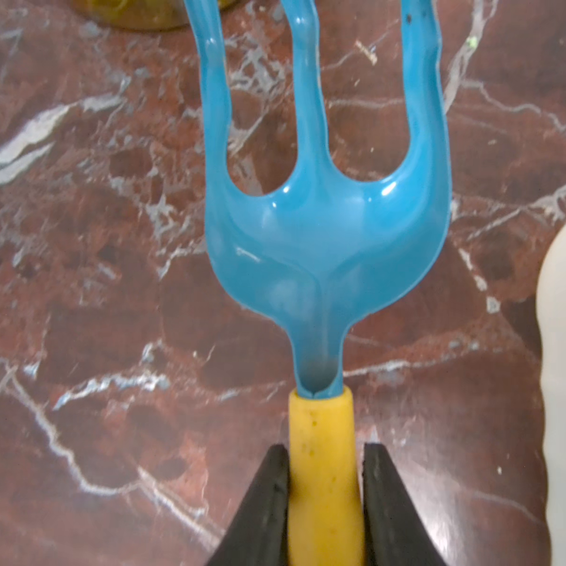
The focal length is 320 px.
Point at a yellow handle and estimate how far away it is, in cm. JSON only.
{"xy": [325, 529], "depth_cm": 7.3}
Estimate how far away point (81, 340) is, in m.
0.142
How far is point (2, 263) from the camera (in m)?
0.146
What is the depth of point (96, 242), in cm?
14.2
